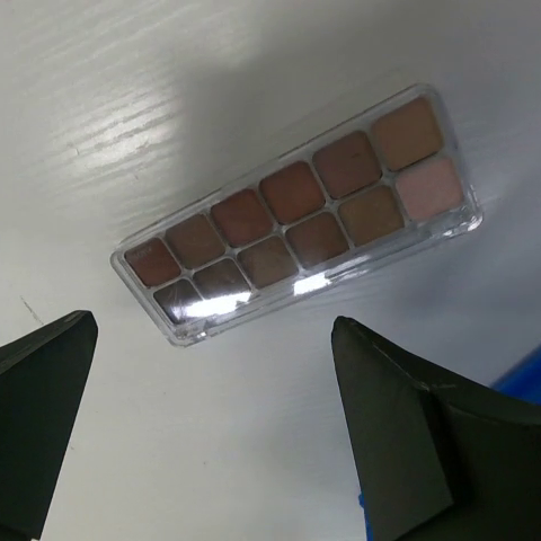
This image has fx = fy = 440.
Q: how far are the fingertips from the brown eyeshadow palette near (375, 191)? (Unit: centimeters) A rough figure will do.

7 centimetres

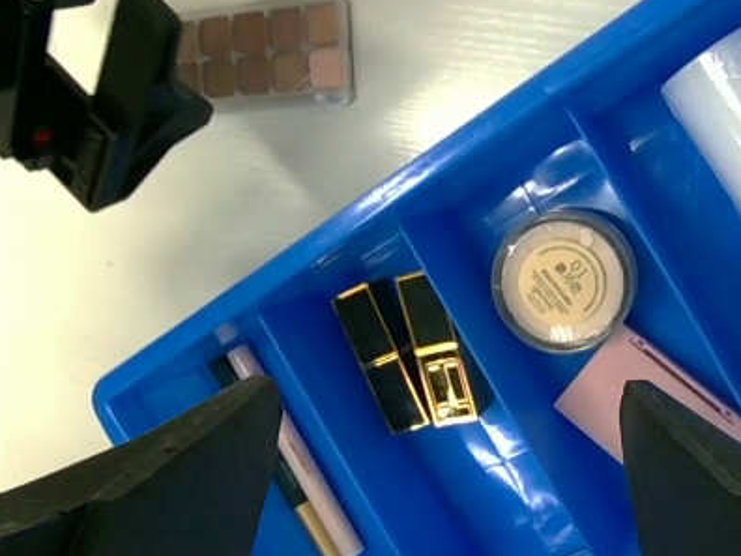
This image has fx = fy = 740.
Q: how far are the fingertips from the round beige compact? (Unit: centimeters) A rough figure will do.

17 centimetres

